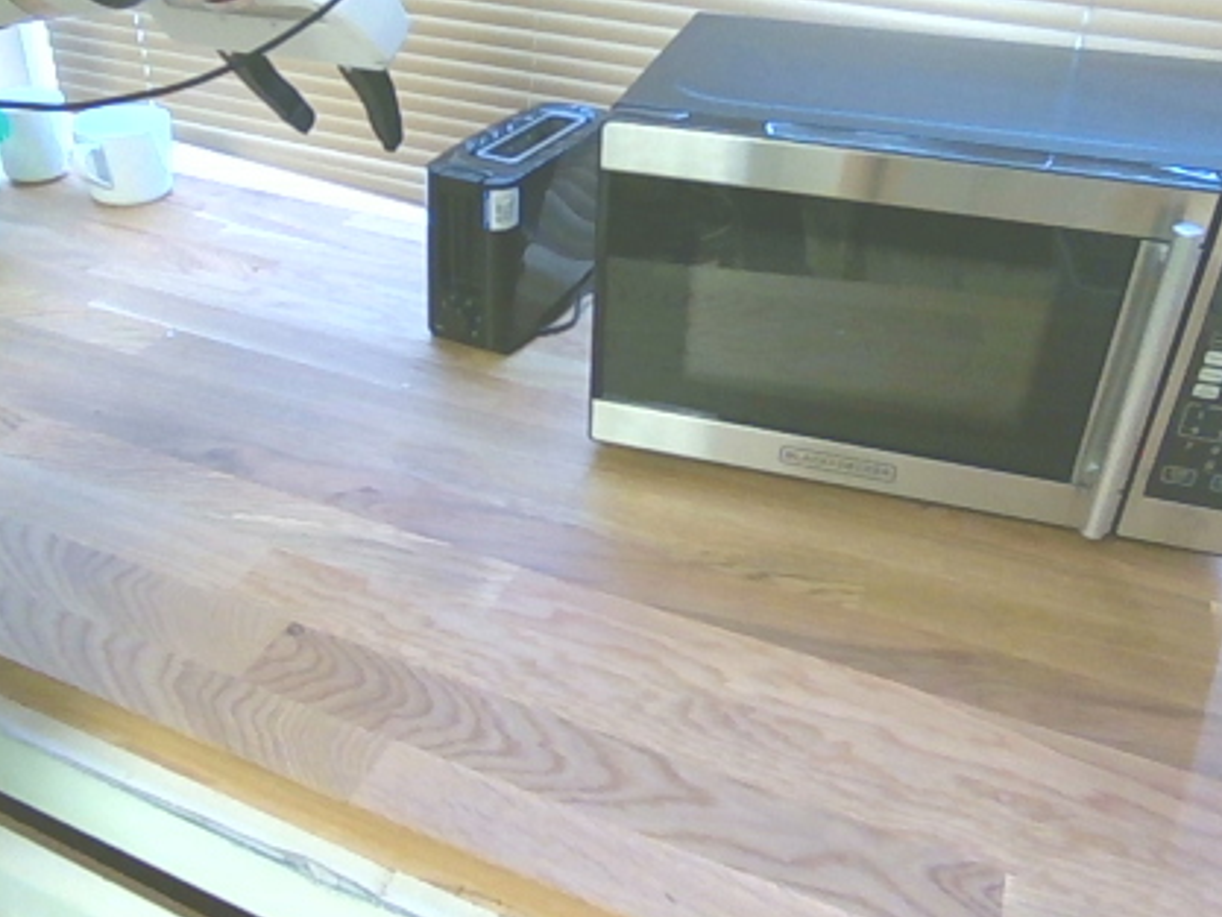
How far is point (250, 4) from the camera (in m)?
0.732
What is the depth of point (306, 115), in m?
0.866
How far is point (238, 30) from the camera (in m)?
0.761
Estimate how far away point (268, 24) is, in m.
0.740
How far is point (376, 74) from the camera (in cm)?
77.1
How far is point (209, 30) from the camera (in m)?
0.778
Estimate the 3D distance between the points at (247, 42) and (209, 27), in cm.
2.9
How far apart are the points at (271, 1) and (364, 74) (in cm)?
7.4
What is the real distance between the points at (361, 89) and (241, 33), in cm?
8.5
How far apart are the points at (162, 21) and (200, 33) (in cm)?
3.1
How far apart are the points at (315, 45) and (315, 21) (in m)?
0.025
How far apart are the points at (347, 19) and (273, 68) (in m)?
0.159
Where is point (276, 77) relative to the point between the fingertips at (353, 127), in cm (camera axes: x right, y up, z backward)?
-5.1, 3.1, 2.3
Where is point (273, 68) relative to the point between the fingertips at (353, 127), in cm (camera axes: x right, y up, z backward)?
-5.2, 3.6, 2.7
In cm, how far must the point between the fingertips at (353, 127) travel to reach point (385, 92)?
7.4
